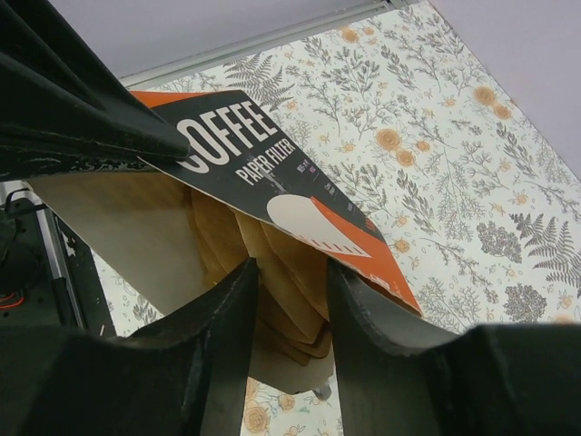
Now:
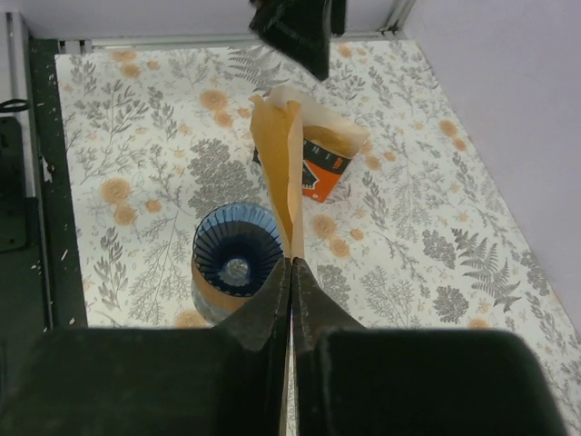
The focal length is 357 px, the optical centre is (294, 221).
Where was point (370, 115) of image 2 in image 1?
[392, 103]
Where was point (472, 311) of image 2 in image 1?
[552, 308]
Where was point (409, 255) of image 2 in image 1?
[466, 257]
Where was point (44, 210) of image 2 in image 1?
[73, 286]
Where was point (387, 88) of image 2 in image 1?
[405, 66]
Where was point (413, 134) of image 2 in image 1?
[445, 113]
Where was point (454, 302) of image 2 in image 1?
[528, 301]
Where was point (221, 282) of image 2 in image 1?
hidden
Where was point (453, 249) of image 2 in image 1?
[516, 239]
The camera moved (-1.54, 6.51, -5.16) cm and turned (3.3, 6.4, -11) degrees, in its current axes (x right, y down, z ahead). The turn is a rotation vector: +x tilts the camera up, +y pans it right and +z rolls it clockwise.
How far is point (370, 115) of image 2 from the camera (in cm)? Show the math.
Match in image 1: (392, 103)
Lens distortion: small
Without the rotation = (392, 103) rotated by (-3.3, -6.4, 11) degrees = (367, 144)
Parallax in y = 144 - 115 = 29 px
Pixels from centre = 144 - 221 = -77 px
Depth = (focal length × move down - pixels from centre × move ahead) / parallax = (357 × 6.51 - (-77) × (-5.16)) / 29 = (2324.07 - 397.32) / 29 = 1926.75 / 29 = 66.4 cm
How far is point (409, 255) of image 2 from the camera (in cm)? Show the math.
Match in image 1: (466, 257)
Lens distortion: small
Without the rotation = (466, 257) rotated by (-3.3, -6.4, 11) degrees = (409, 303)
Parallax in y = 303 - 255 = 48 px
Pixels from centre = 303 - 221 = 82 px
Depth = (focal length × move down - pixels from centre × move ahead) / parallax = (357 × 6.51 - 82 × (-5.16)) / 48 = (2324.07 - (-423.12)) / 48 = 2747.19 / 48 = 57.2 cm
